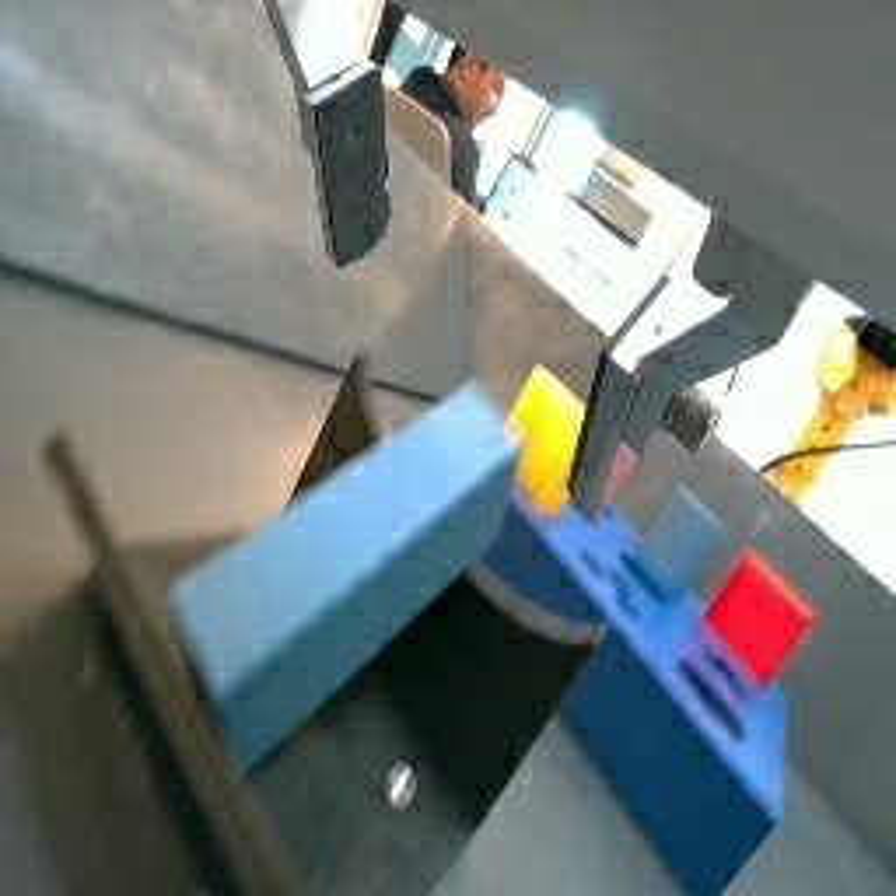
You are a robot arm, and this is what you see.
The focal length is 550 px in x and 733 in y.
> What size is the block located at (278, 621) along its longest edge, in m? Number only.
0.096
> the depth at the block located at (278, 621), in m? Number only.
0.123
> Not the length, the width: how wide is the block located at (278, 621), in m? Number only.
0.045
